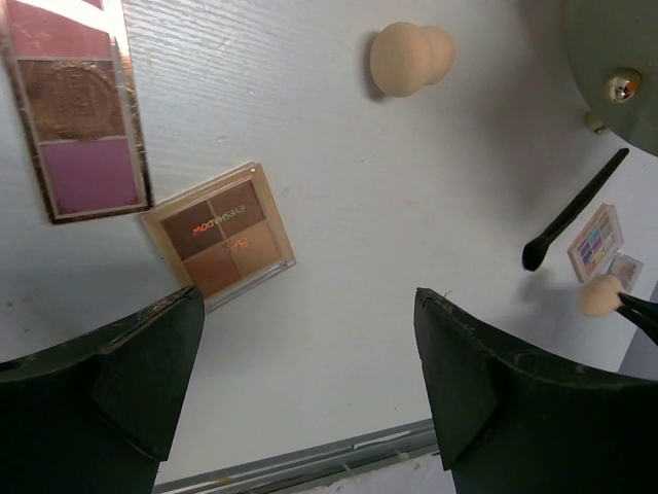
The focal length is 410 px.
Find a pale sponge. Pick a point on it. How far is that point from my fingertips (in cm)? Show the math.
Where the fingertips would meet: at (306, 296), depth ≈ 14.9 cm
Pale sponge: at (599, 298), depth ≈ 35.6 cm
Ahead = object depth - fingertip depth = 35.6 - 14.9 = 20.7 cm
Right of the fingertips ≈ 25.4 cm
Down from the fingertips ≈ 2.6 cm
Distance = √(ahead² + right² + down²) = √(20.7² + 25.4² + 2.6²) = 32.9 cm
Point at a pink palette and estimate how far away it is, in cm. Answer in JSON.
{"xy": [65, 46], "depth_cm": 16.6}
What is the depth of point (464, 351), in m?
0.094
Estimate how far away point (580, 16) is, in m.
0.273
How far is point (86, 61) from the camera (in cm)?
17.1
